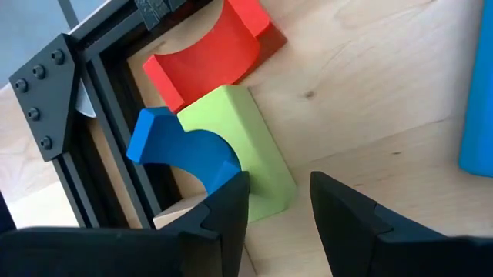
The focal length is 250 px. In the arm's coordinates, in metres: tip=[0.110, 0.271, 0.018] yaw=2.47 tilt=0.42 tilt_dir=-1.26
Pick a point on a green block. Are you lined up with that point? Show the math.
Green block: pixel (246, 146)
Spot straight below the gripper: (271, 184)
Gap right in the picture ≈ -0.011 m
Gap up in the picture ≈ 0.017 m
Picture right, in the arm's axes = (cos(yaw), sin(yaw)) = (cos(2.47), sin(2.47)) = (-0.783, 0.622)
Picture up, in the arm's axes = (-sin(yaw), cos(yaw)) = (-0.622, -0.783)
Move = gap right × picture right + gap up × picture up = -0.011 × (-0.783, 0.622) + 0.017 × (-0.622, -0.783) = (-0.002, -0.020) m
New position = tip + move = (0.110, 0.271) + (-0.002, -0.020) = (0.108, 0.251) m
Distance to move = √((-0.002)² + (-0.020)²) = 0.02010 m
Lined up (within 0.02 m)? 0.02010 ≥ 0.02, so no
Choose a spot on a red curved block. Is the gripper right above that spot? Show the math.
Red curved block: pixel (208, 53)
Spot straight below the gripper: (271, 184)
Gap right in the picture ≈ -0.037 m
Gap up in the picture ≈ 0.061 m
Picture right, in the arm's axes = (cos(yaw), sin(yaw)) = (cos(2.47), sin(2.47)) = (-0.783, 0.622)
Picture up, in the arm's axes = (-sin(yaw), cos(yaw)) = (-0.622, -0.783)
Move = gap right × picture right + gap up × picture up = -0.037 × (-0.783, 0.622) + 0.061 × (-0.622, -0.783) = (-0.009, -0.071) m
New position = tip + move = (0.110, 0.271) + (-0.009, -0.071) = (0.101, 0.200) m
Distance to move = √((-0.009)² + (-0.071)²) = 0.072 m
Lined up (within 0.02 m)? 0.072 ≥ 0.02, so no
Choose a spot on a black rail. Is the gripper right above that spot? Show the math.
Black rail: pixel (106, 115)
Spot straight below the gripper: (271, 184)
Gap right in the picture ≈ -0.102 m
Gap up in the picture ≈ 0.030 m
Picture right, in the arm's axes = (cos(yaw), sin(yaw)) = (cos(2.47), sin(2.47)) = (-0.783, 0.622)
Picture up, in the arm's axes = (-sin(yaw), cos(yaw)) = (-0.622, -0.783)
Move = gap right × picture right + gap up × picture up = -0.102 × (-0.783, 0.622) + 0.030 × (-0.622, -0.783) = (0.061, -0.087) m
New position = tip + move = (0.110, 0.271) + (0.061, -0.087) = (0.171, 0.184) m
Distance to move = √(0.061² + (-0.087)²) = 0.106 m
Lined up (within 0.02 m)? 0.106 ≥ 0.02, so no
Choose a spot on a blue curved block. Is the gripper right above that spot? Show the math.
Blue curved block: pixel (181, 146)
Spot straight below the gripper: (271, 184)
Gap right in the picture ≈ -0.049 m
Gap up in the picture ≈ 0.015 m
Picture right, in the arm's axes = (cos(yaw), sin(yaw)) = (cos(2.47), sin(2.47)) = (-0.783, 0.622)
Picture up, in the arm's axes = (-sin(yaw), cos(yaw)) = (-0.622, -0.783)
Move = gap right × picture right + gap up × picture up = -0.049 × (-0.783, 0.622) + 0.015 × (-0.622, -0.783) = (0.029, -0.042) m
New position = tip + move = (0.110, 0.271) + (0.029, -0.042) = (0.139, 0.229) m
Distance to move = √(0.029² + (-0.042)²) = 0.051 m
Lined up (within 0.02 m)? 0.051 ≥ 0.02, so no
